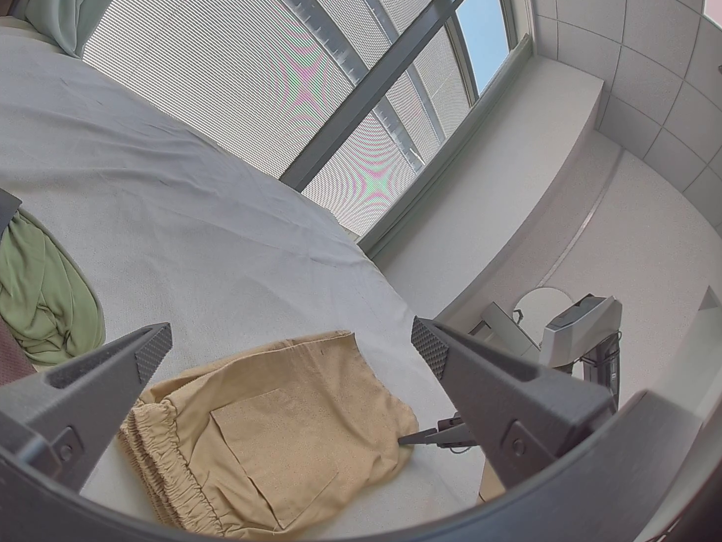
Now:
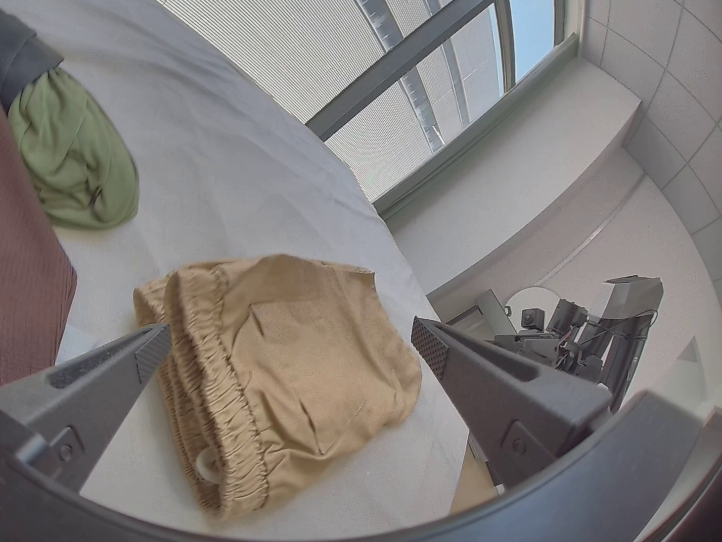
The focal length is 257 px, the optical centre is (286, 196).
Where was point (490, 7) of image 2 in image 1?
[443, 28]
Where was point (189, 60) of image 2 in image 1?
[150, 148]
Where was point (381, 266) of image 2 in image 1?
[367, 316]
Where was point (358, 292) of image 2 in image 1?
[337, 359]
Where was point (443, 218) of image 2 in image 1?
[432, 242]
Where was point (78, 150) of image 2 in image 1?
[45, 303]
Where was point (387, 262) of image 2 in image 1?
[375, 308]
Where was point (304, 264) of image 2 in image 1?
[265, 356]
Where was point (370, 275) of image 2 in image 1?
[350, 337]
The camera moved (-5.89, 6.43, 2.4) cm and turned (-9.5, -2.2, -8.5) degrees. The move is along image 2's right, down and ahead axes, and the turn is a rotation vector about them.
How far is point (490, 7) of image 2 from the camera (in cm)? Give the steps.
Match in image 1: (443, 28)
Lens distortion: too large to triangulate
Depth ≈ 119.0 cm
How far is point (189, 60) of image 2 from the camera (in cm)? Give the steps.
Match in image 1: (150, 148)
Lens distortion: too large to triangulate
Depth ≈ 56.0 cm
